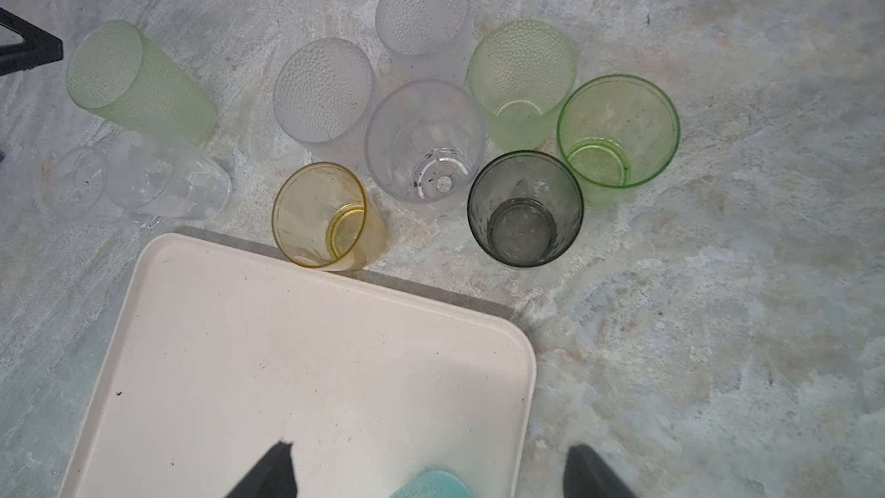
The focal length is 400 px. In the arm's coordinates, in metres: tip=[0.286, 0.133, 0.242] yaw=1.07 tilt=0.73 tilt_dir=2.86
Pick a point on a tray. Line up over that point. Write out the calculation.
Tray: at (261, 352)
Where the gripper would land: (483, 381)
Gap right in the image ≈ -0.195 m
Gap up in the image ≈ 0.022 m
Image right, in the arm's axes = (cos(yaw), sin(yaw)) = (cos(1.07), sin(1.07)) = (0.480, 0.877)
Image up, in the arm's axes = (-sin(yaw), cos(yaw)) = (-0.877, 0.480)
Move = gap right * image right + gap up * image up = -0.195 * (0.480, 0.877) + 0.022 * (-0.877, 0.480) = (-0.113, -0.160) m
Target = tip + move = (0.286, 0.133) + (-0.113, -0.160) = (0.173, -0.027) m
Distance to move = sqrt((-0.113)^2 + (-0.160)^2) = 0.196 m
Already lined up (within 0.02 m)? 0.196 >= 0.02, so no
